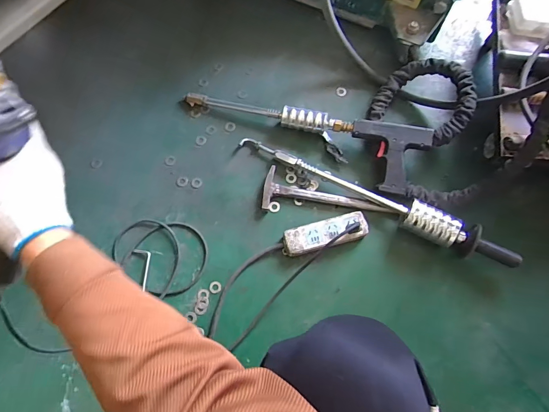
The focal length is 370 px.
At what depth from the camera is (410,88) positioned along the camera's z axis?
899 mm

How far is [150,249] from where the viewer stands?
758mm

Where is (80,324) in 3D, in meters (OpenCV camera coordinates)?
(-0.183, 0.111, 0.345)

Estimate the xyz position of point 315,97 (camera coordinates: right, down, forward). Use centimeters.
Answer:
(9.9, -26.3, 88.6)

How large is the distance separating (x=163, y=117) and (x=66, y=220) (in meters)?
0.502

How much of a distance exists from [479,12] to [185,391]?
1.068 metres

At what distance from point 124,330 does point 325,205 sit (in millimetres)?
533

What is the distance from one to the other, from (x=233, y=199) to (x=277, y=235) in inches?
4.97

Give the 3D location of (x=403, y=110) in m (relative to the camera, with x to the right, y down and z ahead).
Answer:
(0.308, -0.227, 0.873)

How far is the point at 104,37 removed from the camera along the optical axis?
833mm

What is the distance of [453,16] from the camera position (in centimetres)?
95.8

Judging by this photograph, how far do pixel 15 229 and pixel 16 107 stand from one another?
119mm

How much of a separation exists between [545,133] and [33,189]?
2.549 feet

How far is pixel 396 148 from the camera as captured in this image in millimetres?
767

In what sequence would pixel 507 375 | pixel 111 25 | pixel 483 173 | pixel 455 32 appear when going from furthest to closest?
pixel 455 32, pixel 111 25, pixel 483 173, pixel 507 375

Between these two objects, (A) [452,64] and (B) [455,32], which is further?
(B) [455,32]

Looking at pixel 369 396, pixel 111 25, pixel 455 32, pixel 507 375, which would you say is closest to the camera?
pixel 369 396

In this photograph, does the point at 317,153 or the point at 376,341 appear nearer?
the point at 376,341

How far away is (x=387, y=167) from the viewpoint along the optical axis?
2.521 feet

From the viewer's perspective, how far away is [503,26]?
80.6 cm

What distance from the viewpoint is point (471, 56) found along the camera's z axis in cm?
91.9

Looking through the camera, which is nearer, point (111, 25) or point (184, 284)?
point (184, 284)

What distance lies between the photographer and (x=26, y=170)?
1.229ft
